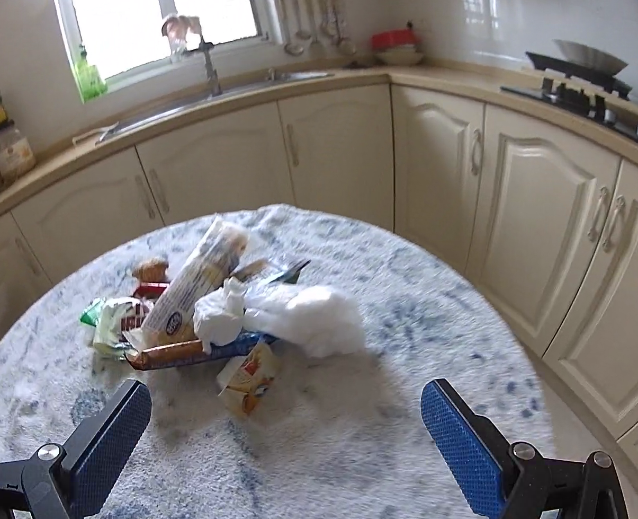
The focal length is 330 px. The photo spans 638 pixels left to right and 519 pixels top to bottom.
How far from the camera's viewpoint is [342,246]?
30.7cm

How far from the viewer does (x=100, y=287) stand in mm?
298

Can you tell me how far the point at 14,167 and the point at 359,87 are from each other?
1223 mm

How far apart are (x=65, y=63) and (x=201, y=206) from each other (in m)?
0.859

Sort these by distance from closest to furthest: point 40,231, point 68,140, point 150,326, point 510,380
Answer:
point 510,380
point 150,326
point 40,231
point 68,140

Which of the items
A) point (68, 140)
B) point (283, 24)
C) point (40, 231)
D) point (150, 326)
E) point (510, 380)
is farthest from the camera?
point (283, 24)

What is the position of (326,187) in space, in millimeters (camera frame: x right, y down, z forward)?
(27, -236, 1061)

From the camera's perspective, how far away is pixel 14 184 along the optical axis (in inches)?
26.80

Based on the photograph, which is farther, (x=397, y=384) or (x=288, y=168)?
(x=288, y=168)

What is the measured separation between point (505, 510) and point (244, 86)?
1.369 metres

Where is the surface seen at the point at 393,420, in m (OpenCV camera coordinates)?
(0.045, 0.090, 0.167)

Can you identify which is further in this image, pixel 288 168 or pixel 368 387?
pixel 288 168

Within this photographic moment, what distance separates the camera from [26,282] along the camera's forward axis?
26.04 inches

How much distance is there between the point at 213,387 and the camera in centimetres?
19.4

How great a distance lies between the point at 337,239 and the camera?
0.315m

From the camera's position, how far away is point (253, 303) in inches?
7.68

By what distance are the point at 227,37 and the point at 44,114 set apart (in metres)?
0.847

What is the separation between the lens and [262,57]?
1194mm

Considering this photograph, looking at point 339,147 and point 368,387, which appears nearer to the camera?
point 368,387

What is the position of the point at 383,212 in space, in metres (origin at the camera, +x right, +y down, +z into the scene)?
(0.249, -0.182, 1.230)

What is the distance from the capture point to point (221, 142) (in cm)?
81.9

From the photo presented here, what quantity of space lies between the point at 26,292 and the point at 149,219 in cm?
45.8

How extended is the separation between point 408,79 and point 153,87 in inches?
36.72
